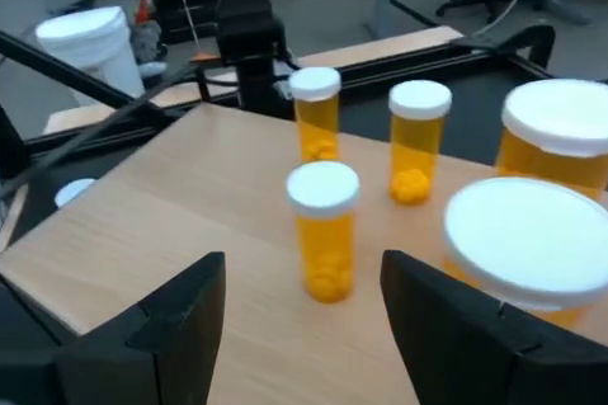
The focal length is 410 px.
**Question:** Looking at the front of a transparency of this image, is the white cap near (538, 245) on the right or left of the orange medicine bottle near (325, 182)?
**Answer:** Right

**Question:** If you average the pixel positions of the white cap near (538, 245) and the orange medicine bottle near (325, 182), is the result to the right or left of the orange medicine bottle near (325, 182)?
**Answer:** Right

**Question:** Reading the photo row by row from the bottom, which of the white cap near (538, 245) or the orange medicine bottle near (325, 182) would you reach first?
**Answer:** The white cap

